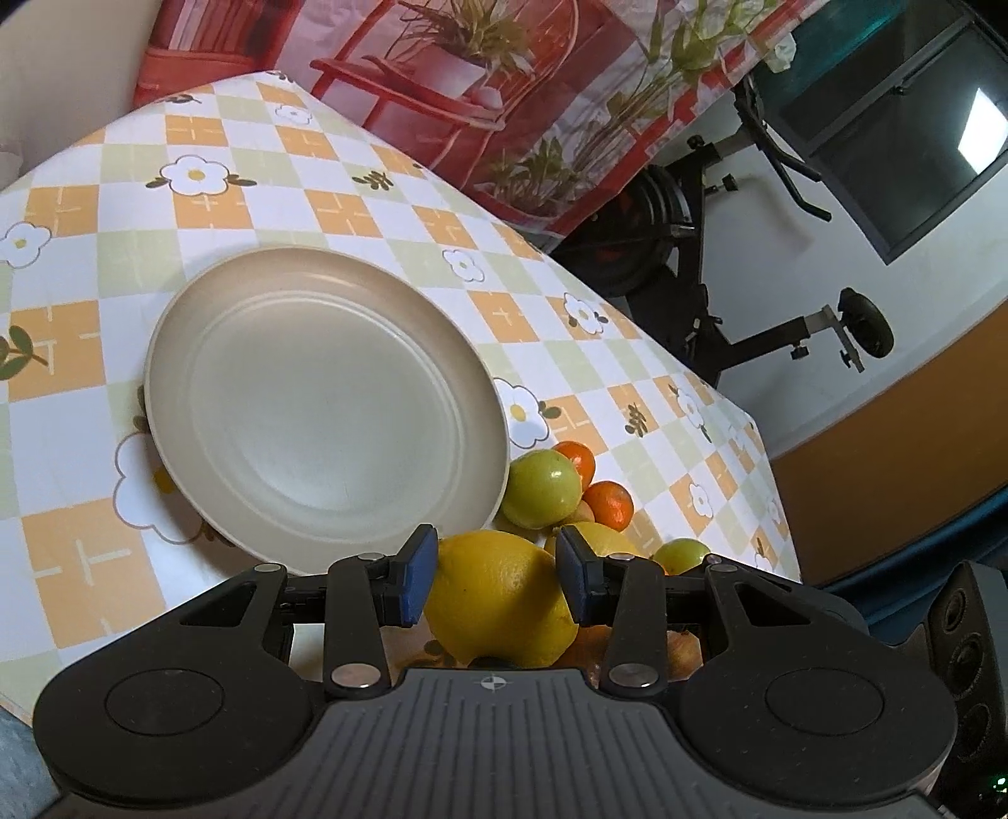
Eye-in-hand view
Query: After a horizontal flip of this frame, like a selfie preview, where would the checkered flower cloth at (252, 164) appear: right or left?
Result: right
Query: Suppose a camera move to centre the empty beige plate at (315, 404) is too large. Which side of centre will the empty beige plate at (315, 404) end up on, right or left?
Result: right
